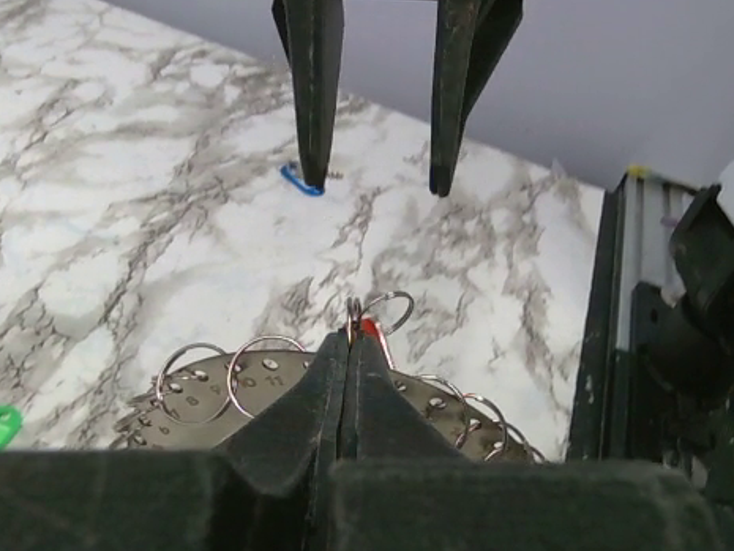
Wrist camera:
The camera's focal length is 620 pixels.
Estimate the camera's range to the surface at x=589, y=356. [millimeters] around 466 millimeters
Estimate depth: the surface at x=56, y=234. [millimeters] around 441 millimeters
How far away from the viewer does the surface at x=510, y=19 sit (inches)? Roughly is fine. around 7 inches
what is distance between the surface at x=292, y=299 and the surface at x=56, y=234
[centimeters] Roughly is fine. around 17 centimeters
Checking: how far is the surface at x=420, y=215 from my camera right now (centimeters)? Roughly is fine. around 55 centimeters
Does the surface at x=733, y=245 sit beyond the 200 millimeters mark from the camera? yes
